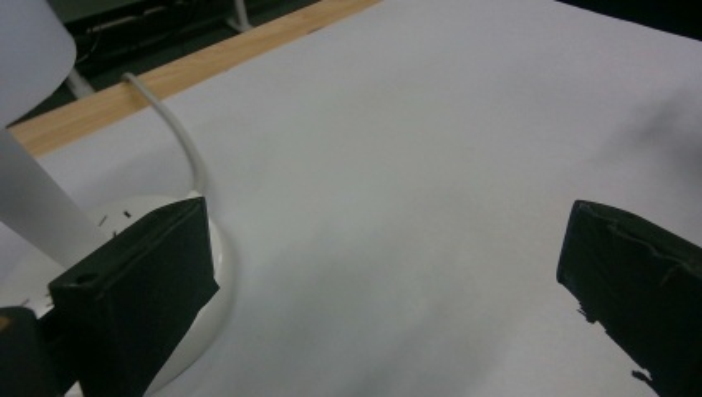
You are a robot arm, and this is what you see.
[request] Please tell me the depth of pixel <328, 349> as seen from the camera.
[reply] 19.4 centimetres
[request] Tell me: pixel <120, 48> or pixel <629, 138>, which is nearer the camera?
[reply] pixel <629, 138>
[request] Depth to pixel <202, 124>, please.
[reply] 31.6 centimetres
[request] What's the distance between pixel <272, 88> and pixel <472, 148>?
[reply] 19.6 centimetres
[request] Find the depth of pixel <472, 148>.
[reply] 29.5 centimetres
